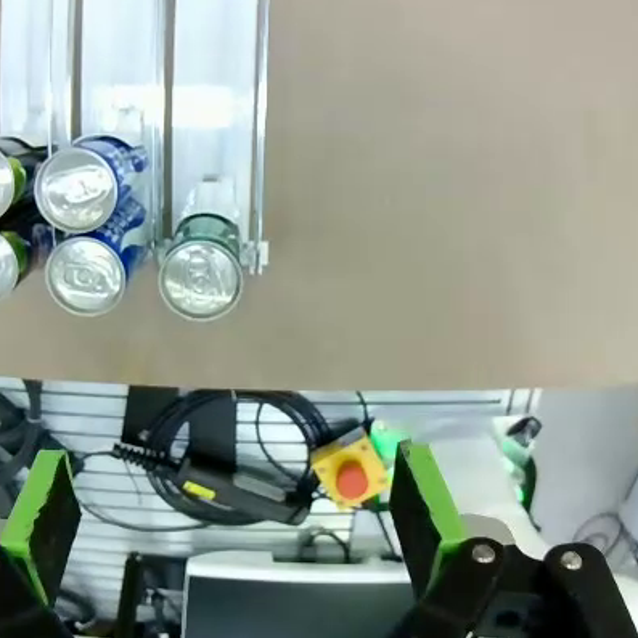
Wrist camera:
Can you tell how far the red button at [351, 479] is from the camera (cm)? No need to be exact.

The red button at [351, 479] is at a depth of 63 centimetres.

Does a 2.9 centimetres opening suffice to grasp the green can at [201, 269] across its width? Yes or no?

no

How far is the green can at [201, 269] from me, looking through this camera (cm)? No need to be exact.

The distance between the camera and the green can at [201, 269] comes out to 35 centimetres.

